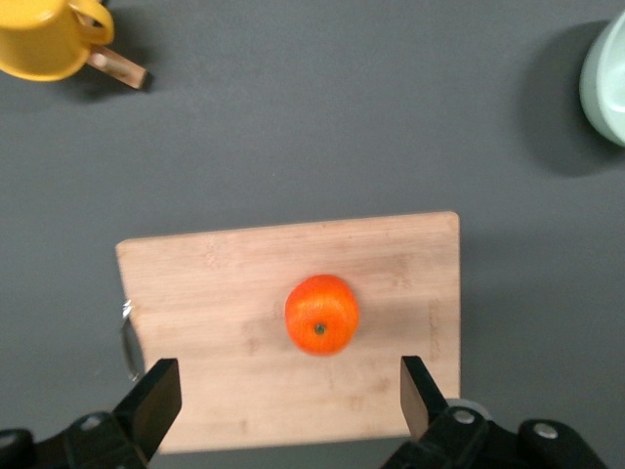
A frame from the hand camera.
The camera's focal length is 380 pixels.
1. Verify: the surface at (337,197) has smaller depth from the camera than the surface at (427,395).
No.
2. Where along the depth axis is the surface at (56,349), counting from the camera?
39.7 centimetres.
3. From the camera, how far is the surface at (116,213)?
36.7 centimetres.
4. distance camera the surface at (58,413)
41.3 centimetres.
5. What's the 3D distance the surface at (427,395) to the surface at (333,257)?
25.0 centimetres.
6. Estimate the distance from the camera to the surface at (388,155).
35.6 centimetres.
